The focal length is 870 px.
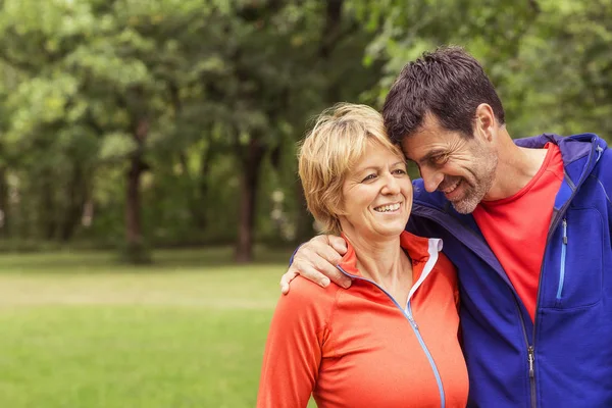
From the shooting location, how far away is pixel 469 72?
2.90 m

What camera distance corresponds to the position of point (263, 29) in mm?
28953

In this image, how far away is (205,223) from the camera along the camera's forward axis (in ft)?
145

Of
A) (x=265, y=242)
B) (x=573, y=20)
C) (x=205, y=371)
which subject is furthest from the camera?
(x=265, y=242)

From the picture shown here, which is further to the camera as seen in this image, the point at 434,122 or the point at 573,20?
the point at 573,20

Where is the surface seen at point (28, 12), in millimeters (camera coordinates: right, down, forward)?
(-7695, -5295, 23984)

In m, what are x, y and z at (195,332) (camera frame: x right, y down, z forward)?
(-1.71, 1.98, 13.37)

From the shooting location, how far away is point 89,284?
22.9m

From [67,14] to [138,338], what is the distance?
1488 cm

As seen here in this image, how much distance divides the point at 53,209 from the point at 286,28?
72.6 ft

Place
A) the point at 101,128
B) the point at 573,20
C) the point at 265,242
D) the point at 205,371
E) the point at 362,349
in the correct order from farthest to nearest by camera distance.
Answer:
the point at 265,242 → the point at 101,128 → the point at 573,20 → the point at 205,371 → the point at 362,349

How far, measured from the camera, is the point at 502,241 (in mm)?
2945

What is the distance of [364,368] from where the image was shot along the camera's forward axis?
2.68 meters

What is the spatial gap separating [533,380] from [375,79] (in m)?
27.0

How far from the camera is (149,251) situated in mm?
31875

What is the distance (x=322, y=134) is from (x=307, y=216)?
31362 mm

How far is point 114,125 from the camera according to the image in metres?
28.1

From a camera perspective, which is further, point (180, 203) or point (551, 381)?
point (180, 203)

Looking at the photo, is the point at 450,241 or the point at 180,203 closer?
the point at 450,241

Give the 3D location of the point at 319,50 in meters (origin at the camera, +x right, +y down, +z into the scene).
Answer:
(0.48, -5.36, 30.27)

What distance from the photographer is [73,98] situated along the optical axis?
83.8ft

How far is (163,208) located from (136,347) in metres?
31.8

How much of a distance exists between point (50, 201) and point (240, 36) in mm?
22395
